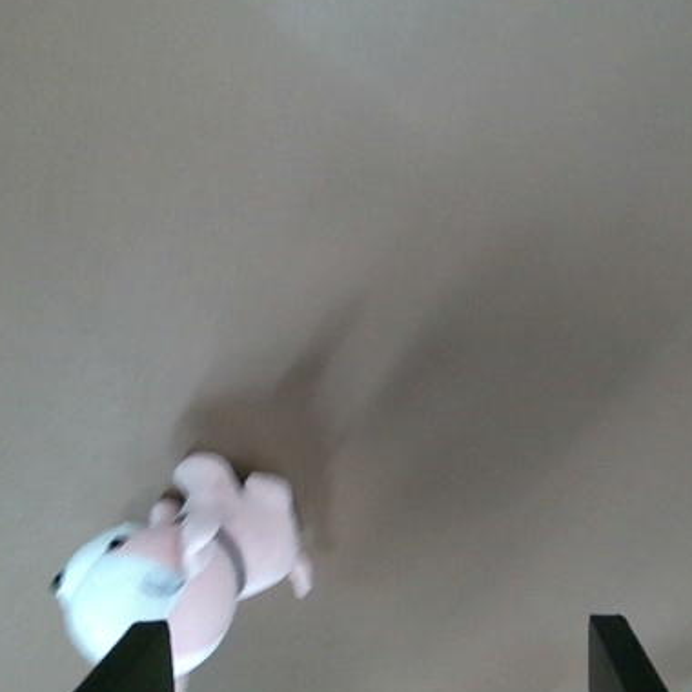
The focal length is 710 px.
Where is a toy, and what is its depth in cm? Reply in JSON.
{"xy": [181, 569], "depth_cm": 44.4}
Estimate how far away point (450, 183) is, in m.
0.500
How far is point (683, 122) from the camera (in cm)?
49.3
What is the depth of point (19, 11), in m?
0.442
